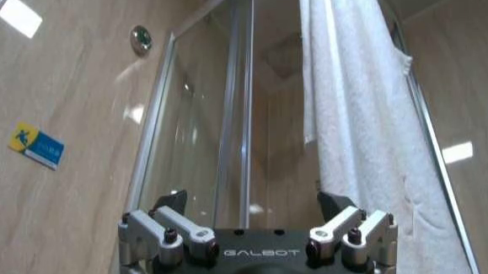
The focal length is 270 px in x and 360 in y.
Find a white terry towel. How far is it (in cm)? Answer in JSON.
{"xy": [375, 160], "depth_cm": 51.4}
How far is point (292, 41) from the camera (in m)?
1.39
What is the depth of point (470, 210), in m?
1.04
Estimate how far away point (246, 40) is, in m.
0.91
